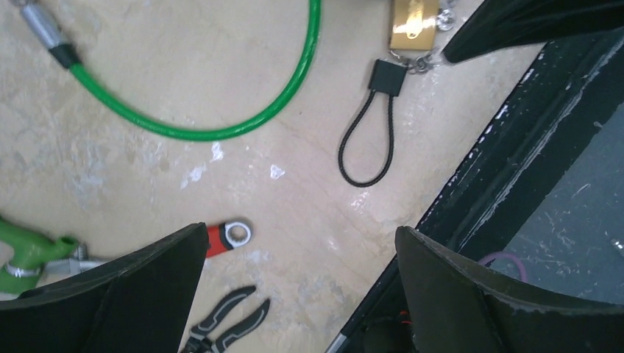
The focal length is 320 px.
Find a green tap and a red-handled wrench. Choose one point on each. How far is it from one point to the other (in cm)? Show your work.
Green tap: at (37, 250), depth ≈ 34.9 cm
Red-handled wrench: at (226, 239), depth ≈ 36.4 cm
Gap in the image plane ≈ 20.7 cm
Depth gap = 36.4 − 34.9 = 1.5 cm
Straight-line distance = √(gap in the image plane² + depth gap²) = √(20.7² + 1.5²) = 20.8 cm
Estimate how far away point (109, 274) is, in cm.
8.4
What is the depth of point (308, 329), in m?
0.416
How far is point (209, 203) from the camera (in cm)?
36.6
